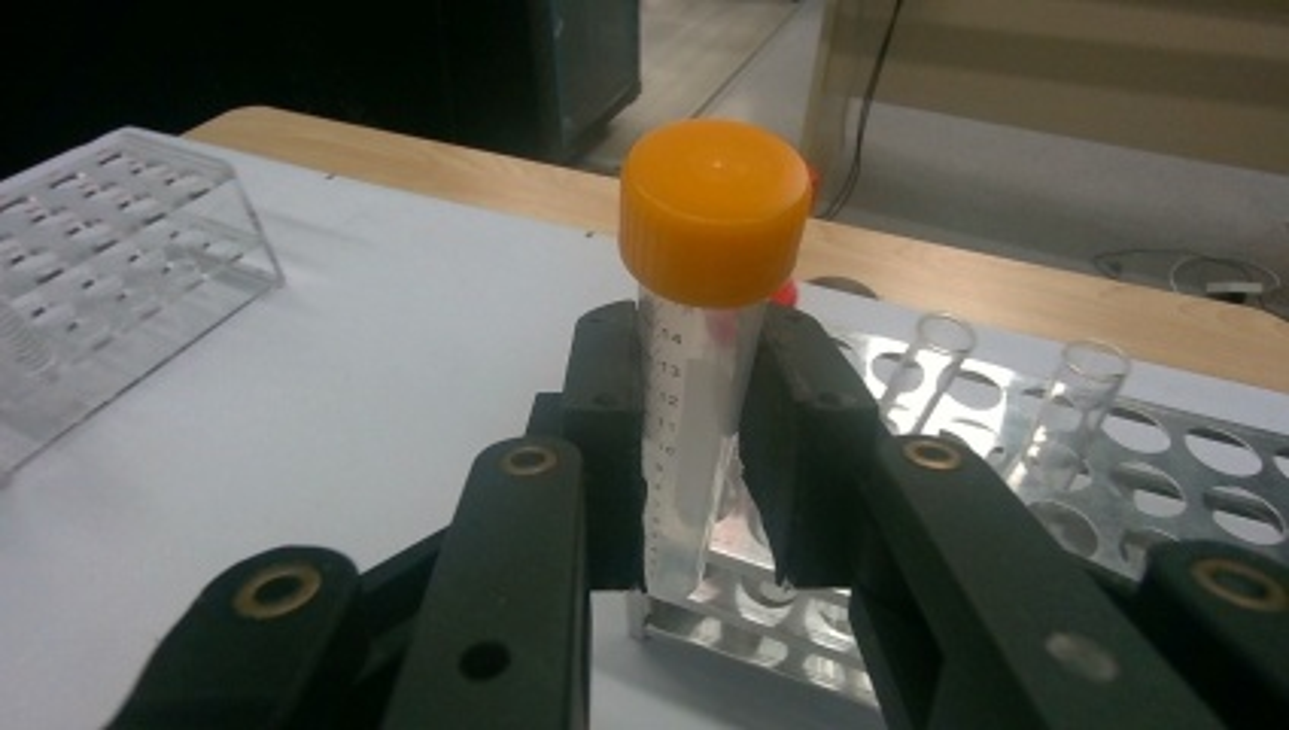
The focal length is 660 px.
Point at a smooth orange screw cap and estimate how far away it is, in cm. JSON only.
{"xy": [712, 174], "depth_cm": 7.0}
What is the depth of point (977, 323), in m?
0.345
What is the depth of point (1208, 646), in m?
0.054
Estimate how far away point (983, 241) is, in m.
1.612
